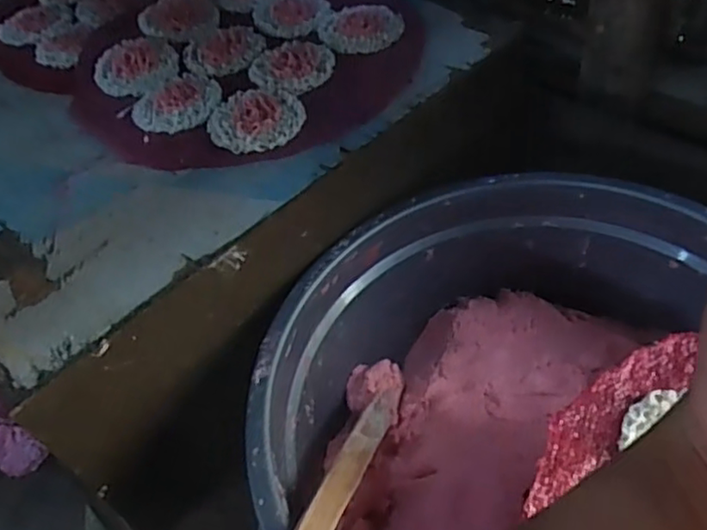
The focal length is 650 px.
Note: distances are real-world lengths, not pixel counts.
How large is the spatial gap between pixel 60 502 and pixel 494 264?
43.01 inches

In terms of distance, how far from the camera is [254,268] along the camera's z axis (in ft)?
1.572

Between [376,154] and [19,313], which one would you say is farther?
[376,154]

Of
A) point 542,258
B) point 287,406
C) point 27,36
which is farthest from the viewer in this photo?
point 27,36

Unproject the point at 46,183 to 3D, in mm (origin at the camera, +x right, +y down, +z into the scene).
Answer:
(-245, -65, 521)

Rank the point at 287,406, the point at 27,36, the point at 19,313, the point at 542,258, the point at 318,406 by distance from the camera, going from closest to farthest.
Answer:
the point at 19,313 → the point at 287,406 → the point at 318,406 → the point at 542,258 → the point at 27,36

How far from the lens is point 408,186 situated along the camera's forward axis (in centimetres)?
55.8

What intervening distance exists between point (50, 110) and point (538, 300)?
482 mm

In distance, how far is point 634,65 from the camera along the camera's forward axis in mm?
604

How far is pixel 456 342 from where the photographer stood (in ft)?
1.935

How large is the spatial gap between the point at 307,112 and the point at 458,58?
0.142 metres

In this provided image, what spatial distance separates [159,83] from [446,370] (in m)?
0.367

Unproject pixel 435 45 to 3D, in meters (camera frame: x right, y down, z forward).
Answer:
(0.074, -0.198, 0.583)

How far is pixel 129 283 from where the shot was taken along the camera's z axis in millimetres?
448

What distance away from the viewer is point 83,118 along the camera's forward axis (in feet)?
1.918

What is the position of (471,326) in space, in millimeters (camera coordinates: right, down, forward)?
(109, 57, 595)

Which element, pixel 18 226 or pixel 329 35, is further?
pixel 329 35

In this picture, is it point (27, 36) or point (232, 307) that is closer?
point (232, 307)

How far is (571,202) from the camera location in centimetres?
55.9

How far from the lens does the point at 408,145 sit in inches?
21.17

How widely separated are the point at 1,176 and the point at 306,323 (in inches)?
11.08

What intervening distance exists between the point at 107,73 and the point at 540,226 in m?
0.425

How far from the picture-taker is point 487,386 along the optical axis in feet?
1.825
